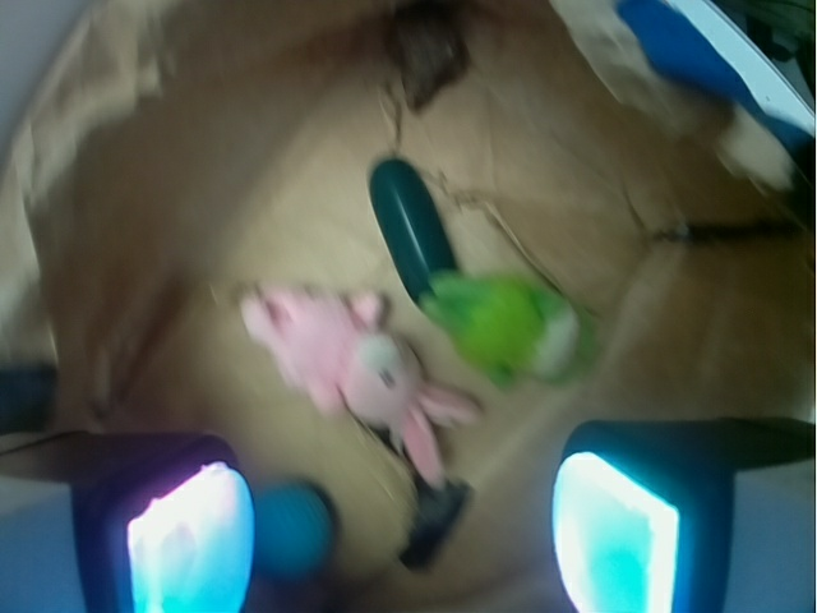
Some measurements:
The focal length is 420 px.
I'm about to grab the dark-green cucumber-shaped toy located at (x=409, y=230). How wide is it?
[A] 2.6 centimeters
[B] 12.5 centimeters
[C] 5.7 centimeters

A

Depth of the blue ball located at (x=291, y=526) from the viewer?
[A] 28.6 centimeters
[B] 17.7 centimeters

B

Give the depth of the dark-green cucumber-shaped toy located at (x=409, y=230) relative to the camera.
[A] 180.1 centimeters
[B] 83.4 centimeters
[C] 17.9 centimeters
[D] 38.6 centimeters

C

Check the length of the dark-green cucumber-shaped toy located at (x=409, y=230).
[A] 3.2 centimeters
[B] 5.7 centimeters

B

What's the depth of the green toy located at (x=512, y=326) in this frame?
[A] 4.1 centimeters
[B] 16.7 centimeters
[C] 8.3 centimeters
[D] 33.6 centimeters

B

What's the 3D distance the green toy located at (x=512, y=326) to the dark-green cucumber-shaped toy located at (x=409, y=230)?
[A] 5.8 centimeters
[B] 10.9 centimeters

A

